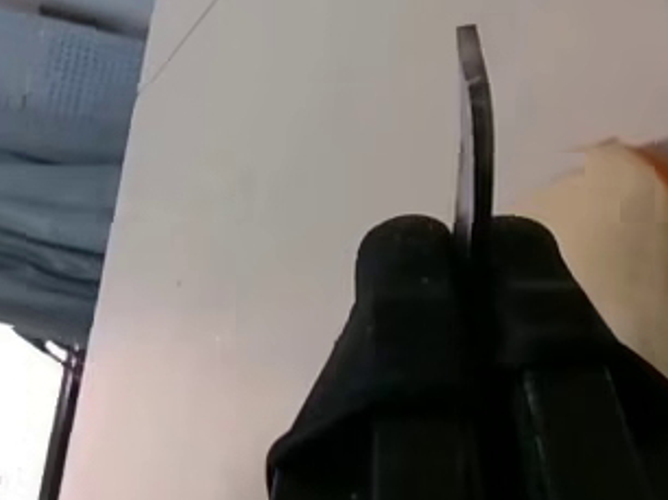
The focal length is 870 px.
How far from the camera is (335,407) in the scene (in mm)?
67

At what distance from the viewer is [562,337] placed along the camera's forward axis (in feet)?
0.228

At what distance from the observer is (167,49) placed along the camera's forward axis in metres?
0.564

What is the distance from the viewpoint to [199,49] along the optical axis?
47.9 centimetres

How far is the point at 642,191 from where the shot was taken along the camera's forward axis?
124 millimetres

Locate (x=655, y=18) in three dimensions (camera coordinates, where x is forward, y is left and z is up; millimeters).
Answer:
(144, -55, 40)

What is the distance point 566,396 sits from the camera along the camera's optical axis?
6.6cm

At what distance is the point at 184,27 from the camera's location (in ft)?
1.738

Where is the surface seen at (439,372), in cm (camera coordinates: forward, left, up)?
(6.7, -0.8, -0.9)

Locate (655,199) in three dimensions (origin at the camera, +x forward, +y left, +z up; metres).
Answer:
(0.121, -0.046, 0.007)

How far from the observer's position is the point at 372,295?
79 mm

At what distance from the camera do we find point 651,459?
0.066 metres
